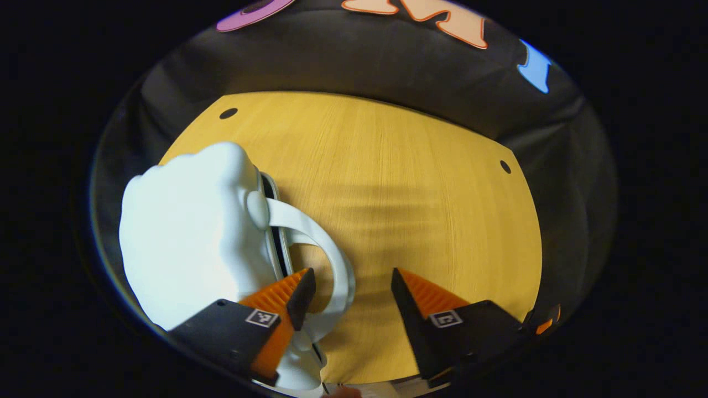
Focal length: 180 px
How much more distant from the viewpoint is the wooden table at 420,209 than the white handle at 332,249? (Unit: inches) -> roughly 5.0 inches
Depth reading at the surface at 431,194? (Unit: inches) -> roughly 12.8 inches
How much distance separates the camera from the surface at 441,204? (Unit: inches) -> roughly 12.6 inches
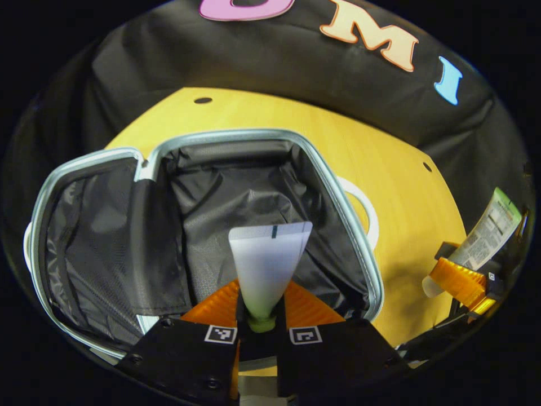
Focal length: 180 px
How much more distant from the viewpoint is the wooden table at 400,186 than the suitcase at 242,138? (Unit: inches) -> roughly 5.7 inches
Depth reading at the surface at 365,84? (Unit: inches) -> roughly 15.6 inches
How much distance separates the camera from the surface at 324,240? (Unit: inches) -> roughly 8.9 inches
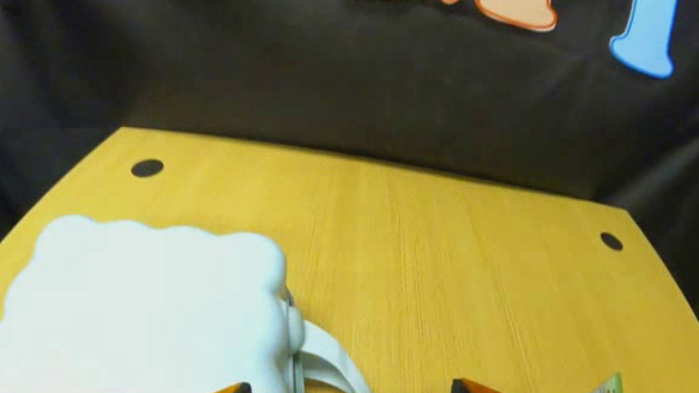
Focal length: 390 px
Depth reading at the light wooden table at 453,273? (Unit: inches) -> roughly 19.4 inches
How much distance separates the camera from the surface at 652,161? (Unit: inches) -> roughly 25.6 inches
